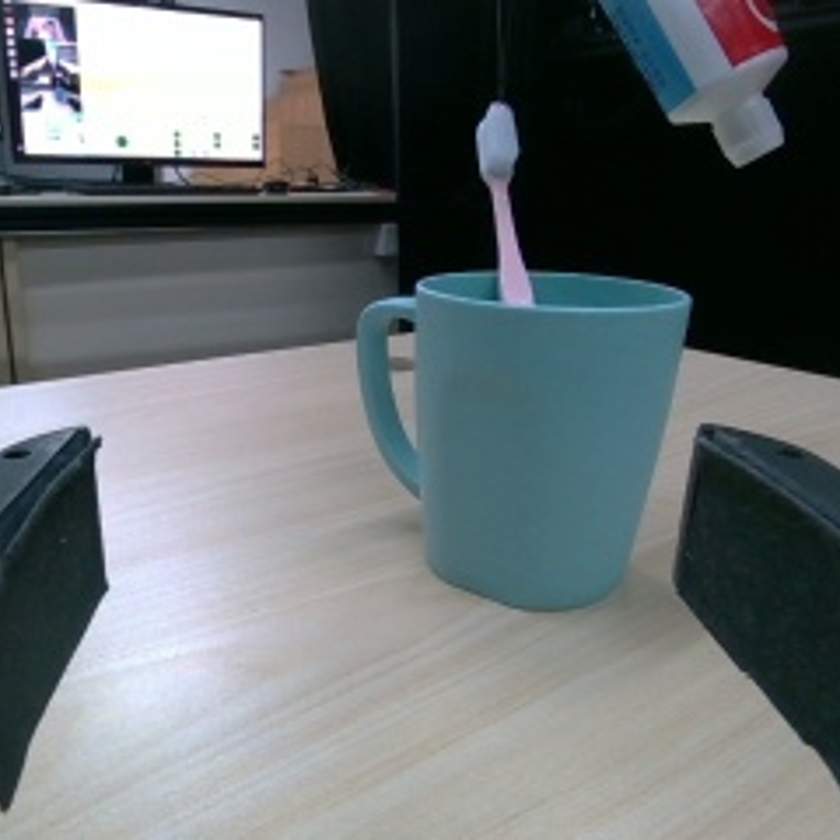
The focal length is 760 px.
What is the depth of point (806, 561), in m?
0.075
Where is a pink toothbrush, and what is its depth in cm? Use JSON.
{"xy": [498, 148], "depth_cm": 29.3}
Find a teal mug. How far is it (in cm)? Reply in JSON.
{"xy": [544, 386], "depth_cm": 21.9}
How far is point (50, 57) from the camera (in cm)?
163.9
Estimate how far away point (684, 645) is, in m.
0.231
